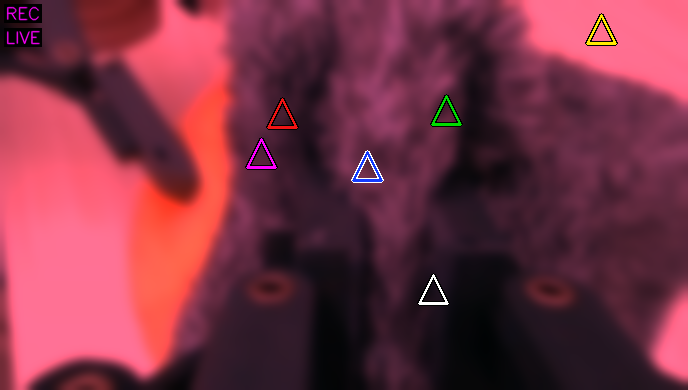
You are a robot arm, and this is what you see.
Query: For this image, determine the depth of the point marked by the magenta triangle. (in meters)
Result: From the viewpoint of this photo, the point marked by the magenta triangle is 0.08 m away.
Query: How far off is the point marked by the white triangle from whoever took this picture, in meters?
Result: The picture puts the point marked by the white triangle at a depth of 0.08 m.
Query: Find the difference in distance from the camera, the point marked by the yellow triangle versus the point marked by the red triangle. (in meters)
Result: The camera's distance to the point marked by the yellow triangle is greater than its distance to the point marked by the red triangle by 0.26 m.
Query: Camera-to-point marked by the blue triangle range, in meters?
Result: The estimated depth of the point marked by the blue triangle from the camera is 0.08 m.
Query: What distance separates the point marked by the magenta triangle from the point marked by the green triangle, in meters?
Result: The Euclidean distance from the point marked by the magenta triangle to the point marked by the green triangle measures 0.03 m.
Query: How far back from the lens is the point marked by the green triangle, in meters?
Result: The camera is separated from the point marked by the green triangle by 0.08 m.
